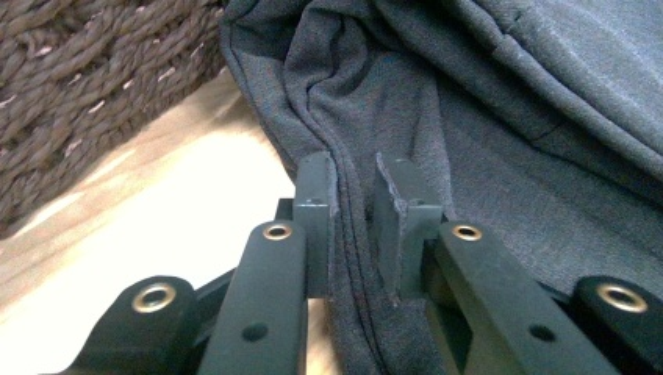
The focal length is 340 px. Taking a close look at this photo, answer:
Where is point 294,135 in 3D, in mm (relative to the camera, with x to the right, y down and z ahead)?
(-13, -19, 121)

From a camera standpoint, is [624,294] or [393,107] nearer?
[624,294]

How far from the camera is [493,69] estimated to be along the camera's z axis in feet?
0.430

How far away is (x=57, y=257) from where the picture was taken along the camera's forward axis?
0.380 ft

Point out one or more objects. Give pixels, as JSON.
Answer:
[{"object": "garment", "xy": [501, 117]}, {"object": "wicker basket", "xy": [86, 86]}]

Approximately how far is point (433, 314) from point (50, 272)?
4.88 inches

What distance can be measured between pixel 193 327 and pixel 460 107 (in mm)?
141

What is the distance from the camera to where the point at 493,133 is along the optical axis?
0.492 ft

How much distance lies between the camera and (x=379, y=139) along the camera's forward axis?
0.135m

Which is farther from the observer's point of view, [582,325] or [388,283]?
[388,283]

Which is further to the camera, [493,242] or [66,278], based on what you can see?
[66,278]

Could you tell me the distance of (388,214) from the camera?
8.9 cm

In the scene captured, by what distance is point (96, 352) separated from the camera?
50mm

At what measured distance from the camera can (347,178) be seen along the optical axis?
110 millimetres

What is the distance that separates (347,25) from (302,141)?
5.8cm

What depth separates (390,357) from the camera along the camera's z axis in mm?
92

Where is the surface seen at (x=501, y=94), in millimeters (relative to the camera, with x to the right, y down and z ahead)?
(68, -38, 136)
